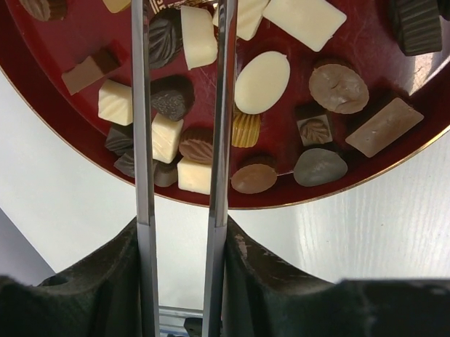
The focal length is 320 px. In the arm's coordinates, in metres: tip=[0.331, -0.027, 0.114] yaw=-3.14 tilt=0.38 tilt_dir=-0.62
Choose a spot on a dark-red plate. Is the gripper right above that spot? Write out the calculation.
Dark-red plate: pixel (38, 49)
Spot straight below the gripper: (226, 117)
Offset right in the image ≈ -0.140 m
Offset up in the image ≈ 0.040 m
Image right, in the arm's axes = (cos(yaw), sin(yaw)) = (cos(-3.14), sin(-3.14)) = (-1.000, -0.002)
Image up, in the arm's axes = (-sin(yaw), cos(yaw)) = (0.002, -1.000)
Move = offset right * image right + offset up * image up = -0.140 * (-1.000, -0.002) + 0.040 * (0.002, -1.000) = (0.140, -0.040) m
New position = tip + move = (0.331, -0.027) + (0.140, -0.040) = (0.471, -0.067) m
Distance to move = sqrt(0.140^2 + (-0.040)^2) = 0.146 m
Lined up (within 0.02 m)? 0.146 >= 0.02, so no
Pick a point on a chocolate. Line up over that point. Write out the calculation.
Chocolate: pixel (172, 96)
Spot straight below the gripper: (226, 117)
Offset right in the image ≈ -0.033 m
Offset up in the image ≈ 0.022 m
Image right, in the arm's axes = (cos(yaw), sin(yaw)) = (cos(-3.14), sin(-3.14)) = (-1.000, -0.002)
Image up, in the arm's axes = (-sin(yaw), cos(yaw)) = (0.002, -1.000)
Move = offset right * image right + offset up * image up = -0.033 * (-1.000, -0.002) + 0.022 * (0.002, -1.000) = (0.033, -0.022) m
New position = tip + move = (0.331, -0.027) + (0.033, -0.022) = (0.364, -0.049) m
Distance to move = sqrt(0.033^2 + (-0.022)^2) = 0.040 m
Lined up before moving (within 0.02 m)? 0.040 >= 0.02, so no
